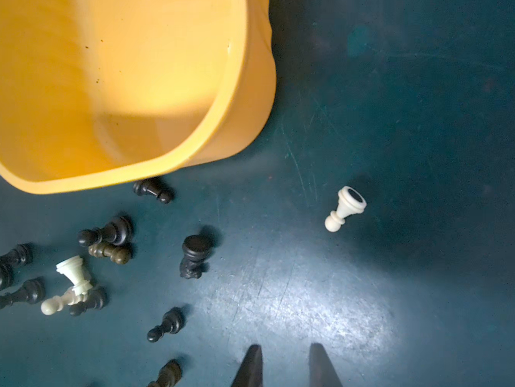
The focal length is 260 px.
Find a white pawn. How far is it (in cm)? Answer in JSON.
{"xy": [351, 205], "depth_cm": 13.8}
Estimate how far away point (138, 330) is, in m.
0.210
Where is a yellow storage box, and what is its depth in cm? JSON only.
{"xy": [120, 84], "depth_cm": 18.5}
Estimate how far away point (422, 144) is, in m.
0.135
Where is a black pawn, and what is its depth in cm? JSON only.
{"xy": [174, 322], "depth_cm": 18.9}
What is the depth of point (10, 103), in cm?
14.8
